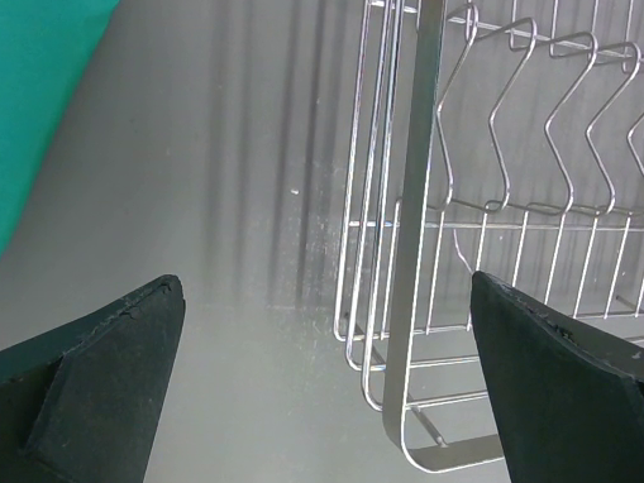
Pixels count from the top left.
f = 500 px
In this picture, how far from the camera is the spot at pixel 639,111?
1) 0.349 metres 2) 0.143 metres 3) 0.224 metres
1)
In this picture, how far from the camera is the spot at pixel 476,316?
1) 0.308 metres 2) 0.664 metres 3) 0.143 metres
3)
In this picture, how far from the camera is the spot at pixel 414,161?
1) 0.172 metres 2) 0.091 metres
1)
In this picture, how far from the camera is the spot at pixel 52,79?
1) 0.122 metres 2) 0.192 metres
2)
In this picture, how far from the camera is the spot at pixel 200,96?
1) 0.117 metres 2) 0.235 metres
2)
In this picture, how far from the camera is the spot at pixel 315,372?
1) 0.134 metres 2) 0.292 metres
2)
